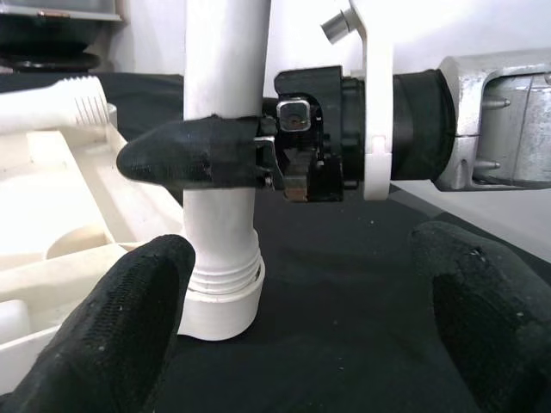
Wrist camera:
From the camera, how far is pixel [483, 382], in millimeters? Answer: about 69 mm
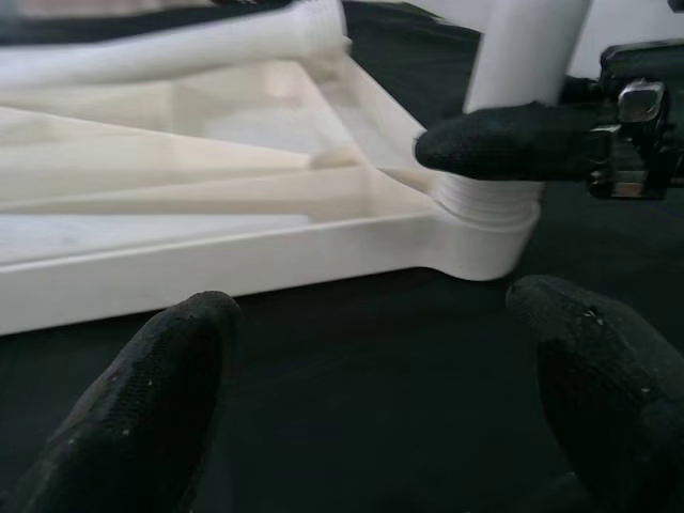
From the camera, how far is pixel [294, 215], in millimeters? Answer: about 227 mm
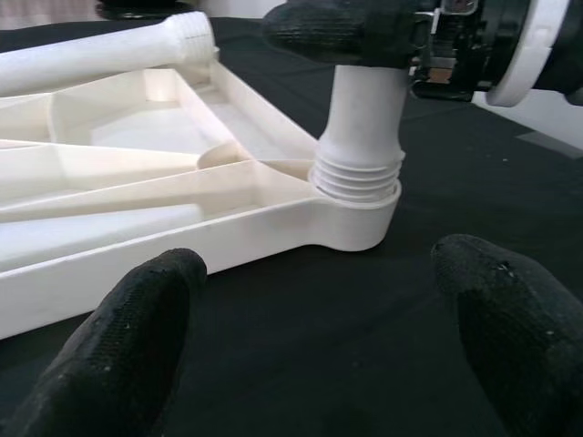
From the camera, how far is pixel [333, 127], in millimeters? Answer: about 200 mm
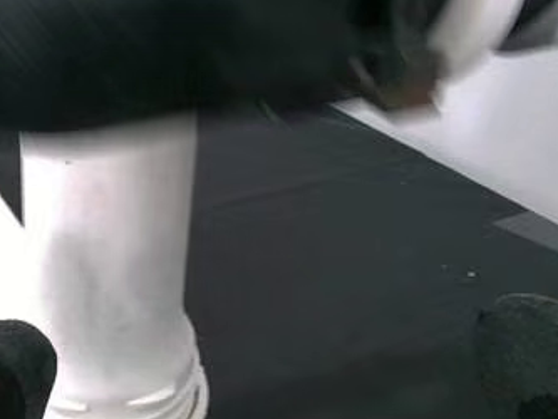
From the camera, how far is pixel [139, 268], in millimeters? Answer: about 154 mm
